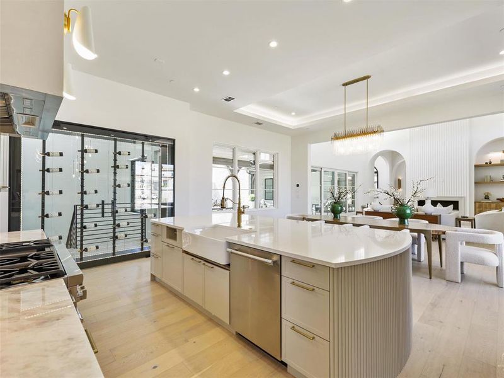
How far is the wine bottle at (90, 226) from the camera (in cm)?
406.1
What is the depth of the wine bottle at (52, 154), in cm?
357.4
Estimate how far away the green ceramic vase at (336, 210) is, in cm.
473.4
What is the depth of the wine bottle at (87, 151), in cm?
401.6
